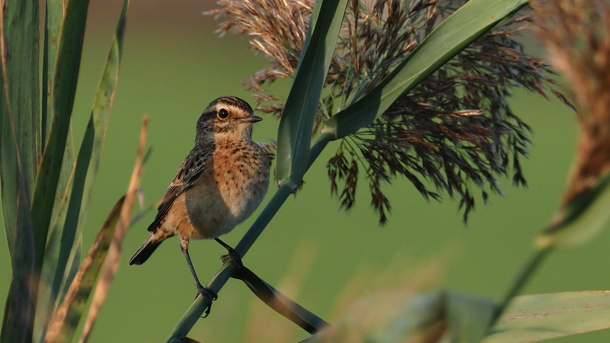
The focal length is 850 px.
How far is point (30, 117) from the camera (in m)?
0.288
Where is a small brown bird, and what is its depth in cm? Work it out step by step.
Location: (212, 182)
Opposite edges: (142, 263), (248, 105)
Apparent span = √((248 − 142)² + (263 − 105)²) = 190 px
Actual span ≈ 10.8 cm
Depth = focal length × actual span ÷ apparent span = 850 × 10.8 ÷ 190 = 48.3 cm
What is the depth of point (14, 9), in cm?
28.6
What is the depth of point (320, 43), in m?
0.327
